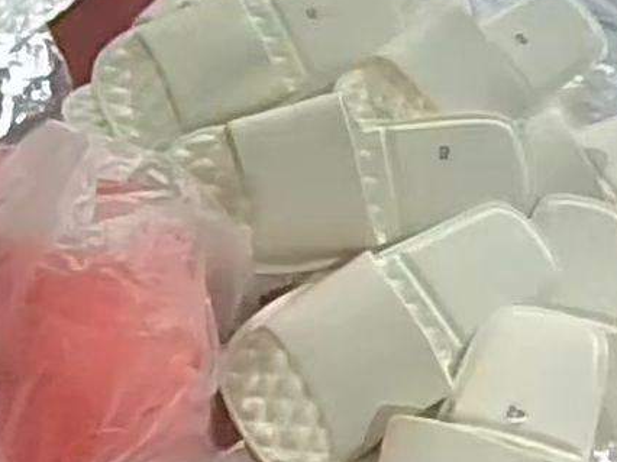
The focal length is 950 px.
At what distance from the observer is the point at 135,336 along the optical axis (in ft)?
1.429

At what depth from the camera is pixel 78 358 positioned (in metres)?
0.422

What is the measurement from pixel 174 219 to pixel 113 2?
0.471 m

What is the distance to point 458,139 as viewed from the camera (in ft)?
2.033

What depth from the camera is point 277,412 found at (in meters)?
0.534

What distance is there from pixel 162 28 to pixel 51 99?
0.195 meters

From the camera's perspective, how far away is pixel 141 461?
43.2cm

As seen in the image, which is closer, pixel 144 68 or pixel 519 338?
pixel 519 338

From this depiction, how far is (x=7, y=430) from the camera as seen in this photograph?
41.8 cm

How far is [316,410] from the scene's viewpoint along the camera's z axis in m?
0.536

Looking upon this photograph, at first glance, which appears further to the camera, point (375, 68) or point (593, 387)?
point (375, 68)

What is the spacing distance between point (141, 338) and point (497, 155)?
291mm

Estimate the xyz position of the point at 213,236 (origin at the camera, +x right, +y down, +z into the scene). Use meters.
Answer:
(-0.050, 0.003, 0.514)

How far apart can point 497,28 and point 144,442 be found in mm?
432

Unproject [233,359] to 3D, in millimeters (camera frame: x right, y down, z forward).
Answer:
(-42, 73, 540)

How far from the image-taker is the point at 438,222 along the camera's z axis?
0.610 meters

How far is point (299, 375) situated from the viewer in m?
0.539

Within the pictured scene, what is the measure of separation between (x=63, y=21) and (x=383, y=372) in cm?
49.4

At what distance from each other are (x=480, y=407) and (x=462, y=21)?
0.269 metres

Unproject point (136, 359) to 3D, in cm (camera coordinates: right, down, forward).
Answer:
(-7.8, 5.9, 43.6)
